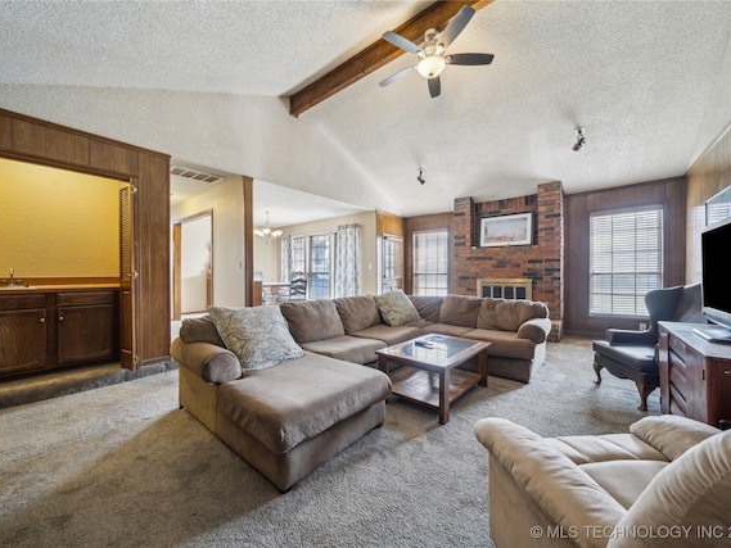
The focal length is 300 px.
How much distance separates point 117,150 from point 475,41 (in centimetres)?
379

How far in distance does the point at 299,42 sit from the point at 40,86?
2277 millimetres

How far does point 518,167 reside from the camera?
15.9ft

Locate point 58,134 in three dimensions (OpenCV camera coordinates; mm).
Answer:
(-2754, -1252, 2619)

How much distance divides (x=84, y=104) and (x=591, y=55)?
15.8ft

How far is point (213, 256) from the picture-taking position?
190 inches

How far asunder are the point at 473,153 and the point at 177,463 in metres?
5.04

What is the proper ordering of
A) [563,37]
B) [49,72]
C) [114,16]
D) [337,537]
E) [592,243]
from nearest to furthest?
1. [337,537]
2. [114,16]
3. [49,72]
4. [563,37]
5. [592,243]

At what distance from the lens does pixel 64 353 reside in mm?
3005

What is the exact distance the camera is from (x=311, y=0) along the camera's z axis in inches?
92.2

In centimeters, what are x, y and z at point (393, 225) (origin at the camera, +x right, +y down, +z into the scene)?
(63, -113, 707)

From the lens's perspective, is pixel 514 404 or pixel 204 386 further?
pixel 514 404

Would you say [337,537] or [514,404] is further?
[514,404]

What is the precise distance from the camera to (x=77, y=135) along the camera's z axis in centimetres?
273

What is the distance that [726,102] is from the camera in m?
2.79

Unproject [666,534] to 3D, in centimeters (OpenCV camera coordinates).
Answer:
(53, 46, 56)

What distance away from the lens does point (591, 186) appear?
16.5 ft

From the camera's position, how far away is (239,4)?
7.18ft

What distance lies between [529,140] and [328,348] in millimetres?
3867

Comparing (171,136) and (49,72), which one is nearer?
(49,72)

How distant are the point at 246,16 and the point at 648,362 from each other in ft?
13.3

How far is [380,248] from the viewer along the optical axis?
664 cm

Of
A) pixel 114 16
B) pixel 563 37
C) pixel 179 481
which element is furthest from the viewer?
pixel 563 37
